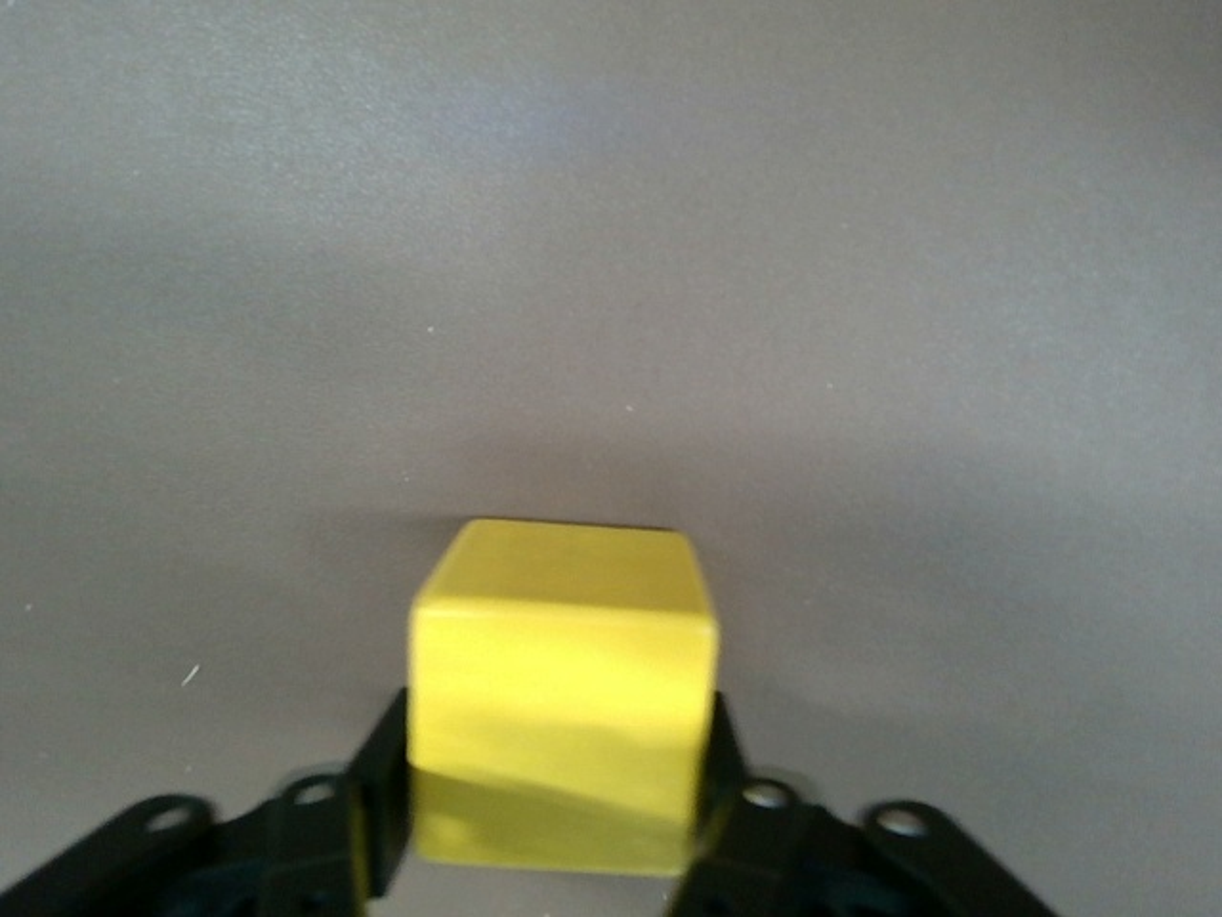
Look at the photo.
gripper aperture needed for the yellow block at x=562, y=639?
4.9 centimetres
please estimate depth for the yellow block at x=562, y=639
12.0 centimetres
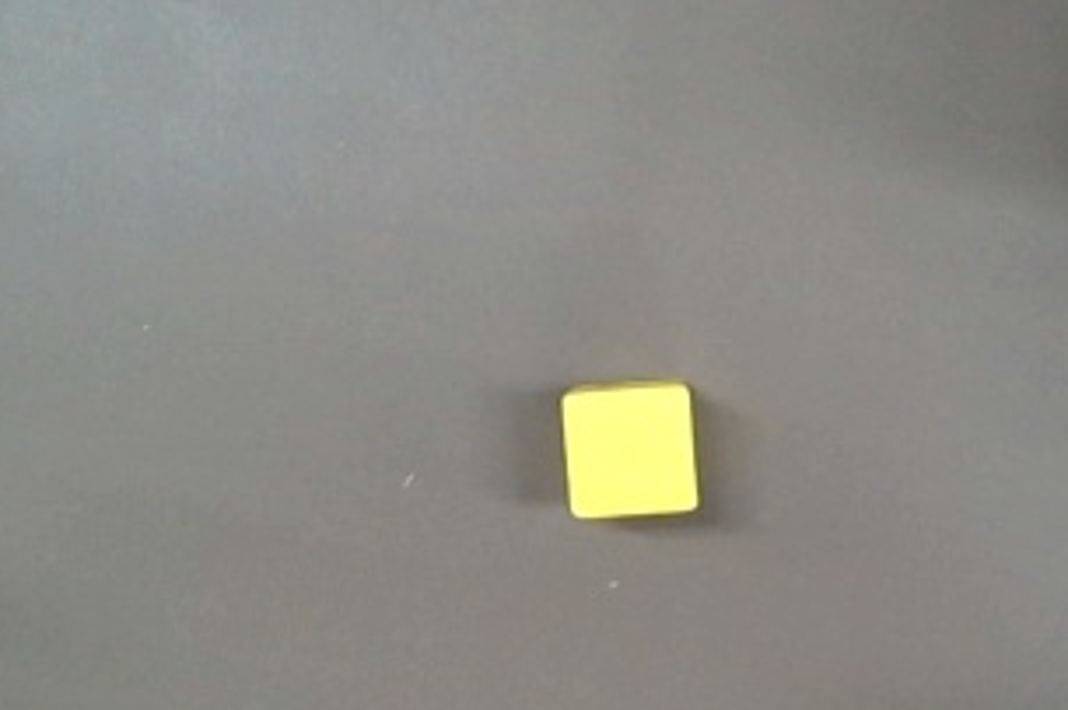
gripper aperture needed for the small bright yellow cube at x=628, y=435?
4.8 centimetres
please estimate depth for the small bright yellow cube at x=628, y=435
52.7 centimetres
